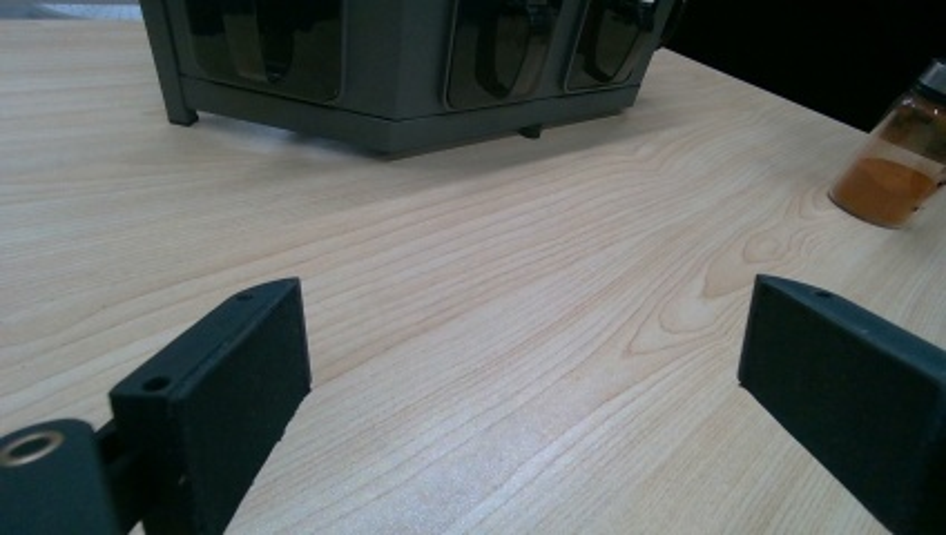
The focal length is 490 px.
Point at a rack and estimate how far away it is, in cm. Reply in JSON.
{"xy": [391, 67], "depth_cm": 25.8}
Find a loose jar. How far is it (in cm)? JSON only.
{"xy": [900, 157], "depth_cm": 32.6}
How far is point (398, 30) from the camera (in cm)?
24.6
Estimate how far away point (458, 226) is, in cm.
26.1
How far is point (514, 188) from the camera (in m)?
0.304
